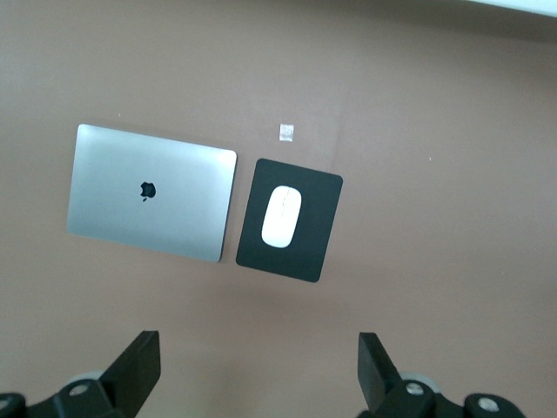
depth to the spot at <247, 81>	60.9 cm
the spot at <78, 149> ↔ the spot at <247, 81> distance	33.9 cm
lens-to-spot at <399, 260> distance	63.2 cm
